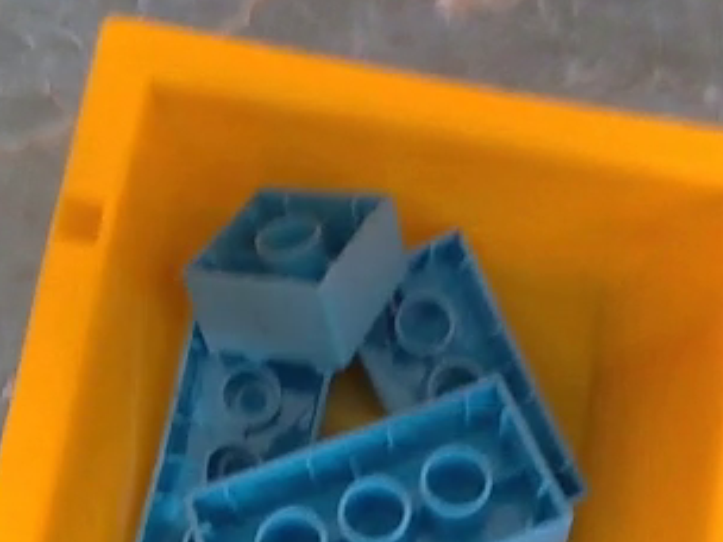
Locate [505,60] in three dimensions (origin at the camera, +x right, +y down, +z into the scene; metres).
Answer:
(0.037, -0.054, 0.243)

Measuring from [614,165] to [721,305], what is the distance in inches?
1.16

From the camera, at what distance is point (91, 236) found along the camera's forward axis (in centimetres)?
14.7

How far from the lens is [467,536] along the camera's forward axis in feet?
0.545

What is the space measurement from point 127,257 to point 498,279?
9.4 cm

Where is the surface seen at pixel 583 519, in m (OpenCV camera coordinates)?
(0.049, 0.055, 0.204)

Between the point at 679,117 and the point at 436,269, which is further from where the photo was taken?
the point at 679,117

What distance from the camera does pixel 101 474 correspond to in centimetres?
16.3

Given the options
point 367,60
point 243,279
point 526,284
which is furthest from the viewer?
point 367,60

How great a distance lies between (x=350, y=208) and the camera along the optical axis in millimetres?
181

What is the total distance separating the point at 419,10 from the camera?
0.245 metres

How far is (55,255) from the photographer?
0.146 m

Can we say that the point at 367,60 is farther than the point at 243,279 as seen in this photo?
Yes

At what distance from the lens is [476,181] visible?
0.558ft

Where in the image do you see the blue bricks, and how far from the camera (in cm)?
[338, 445], 16.8 cm

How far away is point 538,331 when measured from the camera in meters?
0.221

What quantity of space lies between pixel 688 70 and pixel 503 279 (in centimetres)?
8.1

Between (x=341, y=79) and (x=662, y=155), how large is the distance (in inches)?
2.15
